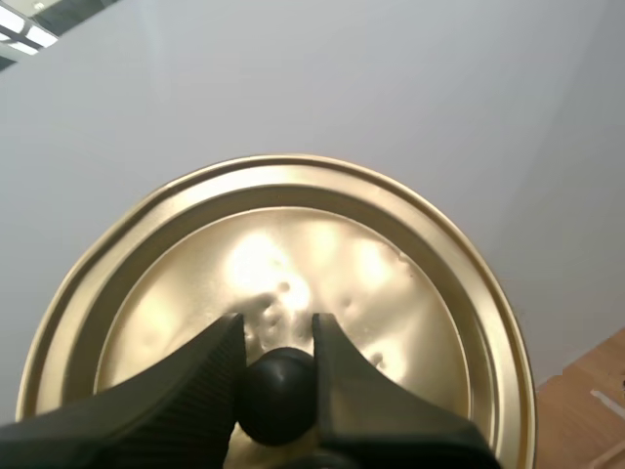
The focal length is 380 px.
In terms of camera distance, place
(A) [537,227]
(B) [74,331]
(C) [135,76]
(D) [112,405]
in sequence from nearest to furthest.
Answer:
(D) [112,405] < (B) [74,331] < (C) [135,76] < (A) [537,227]

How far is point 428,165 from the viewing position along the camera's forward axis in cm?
49.5

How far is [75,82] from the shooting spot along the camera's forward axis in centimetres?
37.8

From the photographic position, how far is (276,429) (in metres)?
0.110

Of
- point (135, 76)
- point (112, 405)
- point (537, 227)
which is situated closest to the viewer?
point (112, 405)

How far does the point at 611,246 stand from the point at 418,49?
0.454 m

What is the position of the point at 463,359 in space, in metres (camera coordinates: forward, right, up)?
(0.142, 0.054, -0.047)

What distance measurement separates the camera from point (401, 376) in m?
0.142

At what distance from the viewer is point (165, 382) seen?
7.6 centimetres

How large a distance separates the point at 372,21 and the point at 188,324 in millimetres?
415

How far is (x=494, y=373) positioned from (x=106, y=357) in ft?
0.470

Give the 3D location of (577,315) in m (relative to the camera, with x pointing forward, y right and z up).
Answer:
(0.629, 0.432, -0.136)

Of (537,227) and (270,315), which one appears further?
(537,227)

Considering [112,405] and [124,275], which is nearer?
[112,405]

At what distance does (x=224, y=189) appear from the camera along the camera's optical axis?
0.150m

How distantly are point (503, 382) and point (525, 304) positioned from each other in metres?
0.539

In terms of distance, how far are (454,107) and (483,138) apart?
6.1cm

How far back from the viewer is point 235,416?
0.114 m

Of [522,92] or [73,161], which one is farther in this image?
[522,92]

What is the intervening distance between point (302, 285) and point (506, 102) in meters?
0.471

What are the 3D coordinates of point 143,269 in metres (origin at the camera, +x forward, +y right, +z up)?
(0.150, -0.070, -0.014)

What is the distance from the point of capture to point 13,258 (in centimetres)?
40.4

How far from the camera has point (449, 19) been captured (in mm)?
452
